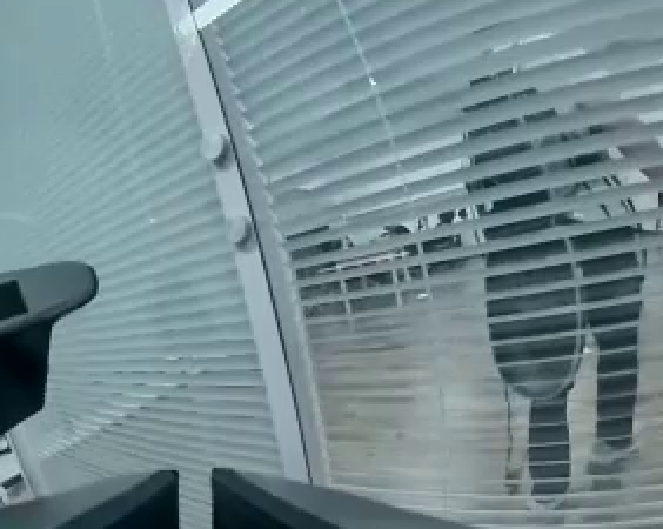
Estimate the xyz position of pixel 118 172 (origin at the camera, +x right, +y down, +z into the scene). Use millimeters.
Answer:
(-321, -155, 484)

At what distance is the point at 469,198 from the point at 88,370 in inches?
27.49

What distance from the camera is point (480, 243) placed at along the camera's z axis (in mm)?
355

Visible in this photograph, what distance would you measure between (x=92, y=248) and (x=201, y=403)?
0.334 metres

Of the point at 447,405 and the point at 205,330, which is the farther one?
the point at 205,330

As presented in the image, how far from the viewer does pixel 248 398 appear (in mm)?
454

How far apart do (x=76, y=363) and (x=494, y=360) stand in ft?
2.376

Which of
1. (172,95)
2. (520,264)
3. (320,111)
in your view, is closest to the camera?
(520,264)

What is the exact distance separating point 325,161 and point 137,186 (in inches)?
11.43

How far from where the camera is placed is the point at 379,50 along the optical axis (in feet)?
1.178

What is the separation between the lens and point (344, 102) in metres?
0.376

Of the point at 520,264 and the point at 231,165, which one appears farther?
the point at 231,165

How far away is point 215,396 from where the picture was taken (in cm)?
47.2

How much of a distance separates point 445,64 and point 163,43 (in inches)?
14.52

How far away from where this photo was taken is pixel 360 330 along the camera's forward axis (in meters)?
0.398

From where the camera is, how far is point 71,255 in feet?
1.783

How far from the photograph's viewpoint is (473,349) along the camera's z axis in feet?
1.198

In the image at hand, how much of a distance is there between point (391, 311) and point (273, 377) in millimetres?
152

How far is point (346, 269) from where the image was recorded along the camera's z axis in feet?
1.301

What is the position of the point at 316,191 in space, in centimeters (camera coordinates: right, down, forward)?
(-1.5, -7.9, 39.7)

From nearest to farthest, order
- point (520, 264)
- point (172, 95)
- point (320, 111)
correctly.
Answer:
point (520, 264), point (320, 111), point (172, 95)

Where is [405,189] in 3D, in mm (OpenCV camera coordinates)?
(74, -74, 370)
